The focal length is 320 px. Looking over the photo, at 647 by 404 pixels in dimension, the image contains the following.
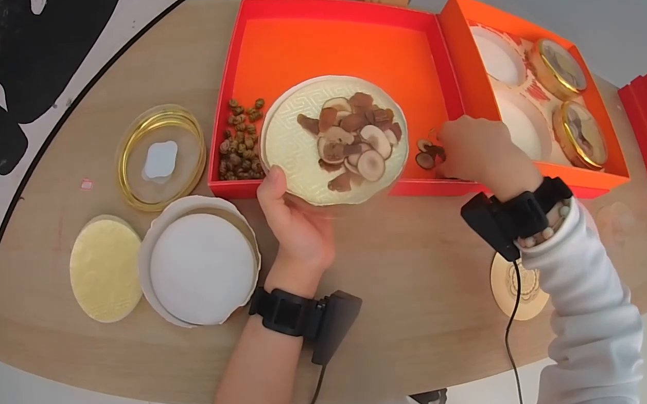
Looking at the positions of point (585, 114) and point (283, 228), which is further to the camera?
point (585, 114)

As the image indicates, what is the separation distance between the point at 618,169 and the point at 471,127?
31.2 cm

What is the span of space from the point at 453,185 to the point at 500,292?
0.470 feet

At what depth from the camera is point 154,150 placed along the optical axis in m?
0.33

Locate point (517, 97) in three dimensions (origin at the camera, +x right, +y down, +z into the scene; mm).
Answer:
(264, -154, 367)

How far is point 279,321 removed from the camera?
0.805 ft

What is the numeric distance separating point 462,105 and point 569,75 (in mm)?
252

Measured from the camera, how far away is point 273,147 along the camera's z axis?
0.794ft

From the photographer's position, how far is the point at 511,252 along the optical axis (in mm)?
257

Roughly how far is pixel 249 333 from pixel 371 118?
0.20 meters

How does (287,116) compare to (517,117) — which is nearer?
(287,116)

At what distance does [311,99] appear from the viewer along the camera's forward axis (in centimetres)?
25.4

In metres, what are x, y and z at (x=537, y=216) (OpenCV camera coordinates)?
(0.163, 0.008, 0.204)

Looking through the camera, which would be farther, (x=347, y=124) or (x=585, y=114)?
(x=585, y=114)

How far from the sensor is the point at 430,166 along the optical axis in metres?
0.36

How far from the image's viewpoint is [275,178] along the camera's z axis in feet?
0.72

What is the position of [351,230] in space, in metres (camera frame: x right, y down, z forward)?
(0.029, 0.029, 0.328)

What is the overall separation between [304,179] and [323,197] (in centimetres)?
1.9

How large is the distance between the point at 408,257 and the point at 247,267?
0.552 feet

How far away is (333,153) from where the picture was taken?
0.766 ft

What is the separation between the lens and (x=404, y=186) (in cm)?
34.6
